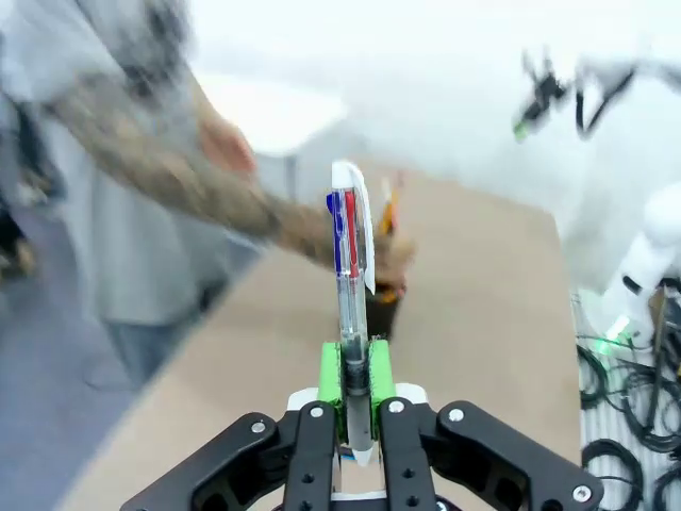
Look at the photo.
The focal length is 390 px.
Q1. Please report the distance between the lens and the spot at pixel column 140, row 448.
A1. 394 millimeters

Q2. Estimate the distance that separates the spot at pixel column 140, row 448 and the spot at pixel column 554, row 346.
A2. 651 millimeters

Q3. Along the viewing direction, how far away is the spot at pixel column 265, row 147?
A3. 1051 millimeters

